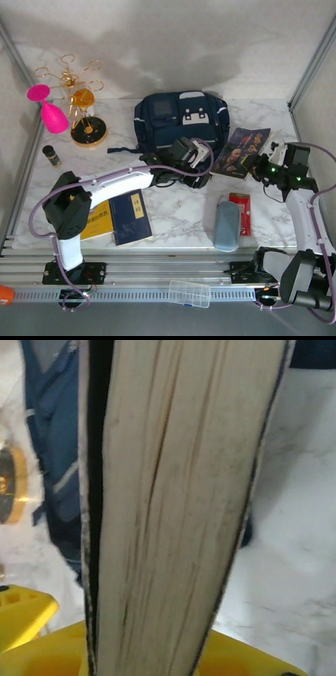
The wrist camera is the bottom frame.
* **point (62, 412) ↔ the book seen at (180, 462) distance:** 0.38 m.
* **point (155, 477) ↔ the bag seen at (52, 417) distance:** 0.41 m.
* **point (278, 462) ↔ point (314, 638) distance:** 0.12 m.
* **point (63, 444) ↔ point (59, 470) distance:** 0.03 m.
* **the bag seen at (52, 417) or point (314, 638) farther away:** The bag seen at (52, 417).
